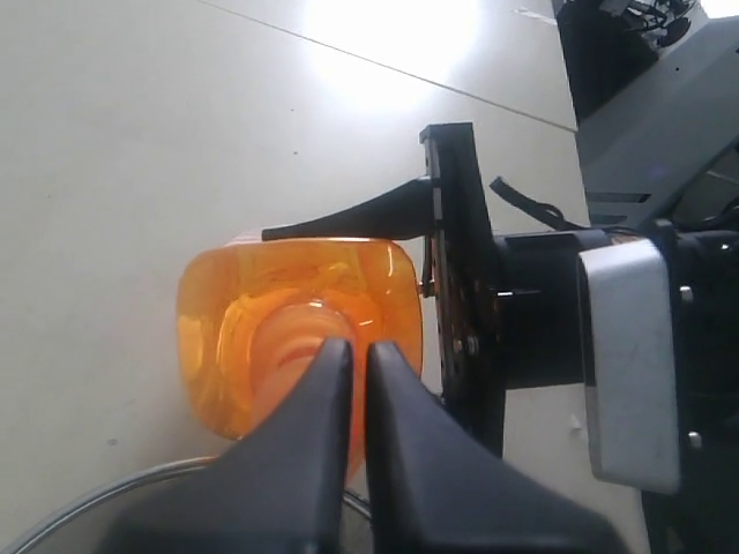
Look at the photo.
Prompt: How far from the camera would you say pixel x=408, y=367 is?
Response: 10.3 cm

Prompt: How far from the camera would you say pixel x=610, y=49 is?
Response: 93.9 cm

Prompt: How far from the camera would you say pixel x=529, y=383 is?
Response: 21.6 cm

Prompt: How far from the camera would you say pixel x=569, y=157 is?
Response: 61.7 cm

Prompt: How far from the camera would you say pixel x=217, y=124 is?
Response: 50.6 cm

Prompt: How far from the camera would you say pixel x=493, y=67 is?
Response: 69.8 cm

